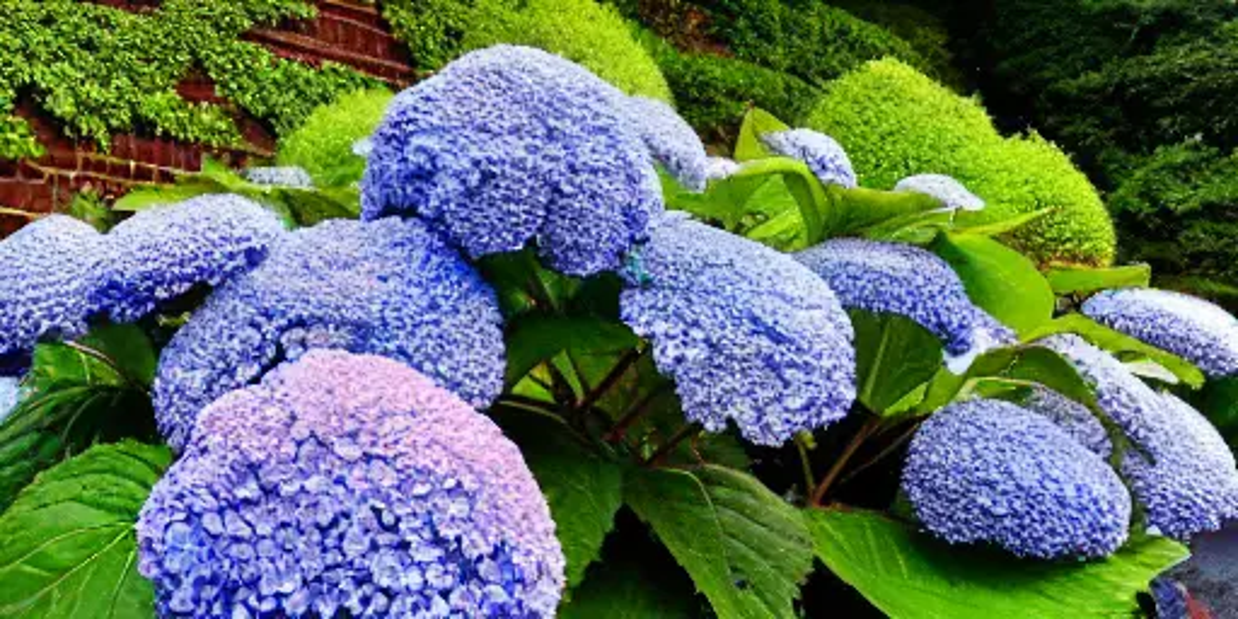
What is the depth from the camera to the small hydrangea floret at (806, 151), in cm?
163.0
